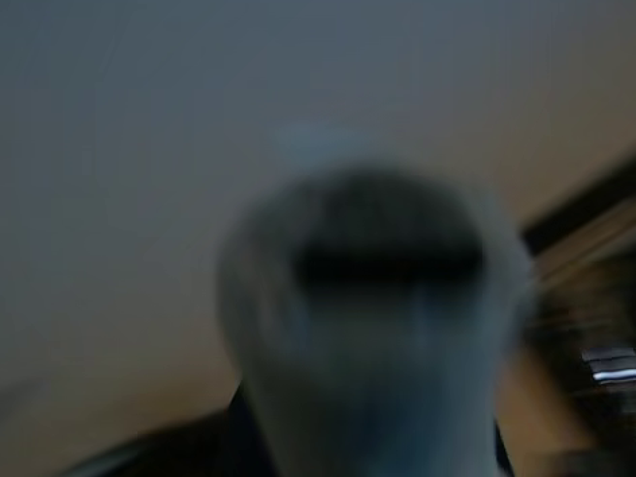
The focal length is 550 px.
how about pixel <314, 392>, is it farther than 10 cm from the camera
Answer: No.
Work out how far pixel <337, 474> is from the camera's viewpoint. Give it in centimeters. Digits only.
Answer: 7.1
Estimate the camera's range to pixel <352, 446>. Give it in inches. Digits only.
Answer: 2.8
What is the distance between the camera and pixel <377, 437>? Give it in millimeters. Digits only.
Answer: 73
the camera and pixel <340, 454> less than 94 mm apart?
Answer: Yes.
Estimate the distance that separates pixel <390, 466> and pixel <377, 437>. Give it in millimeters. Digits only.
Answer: 4
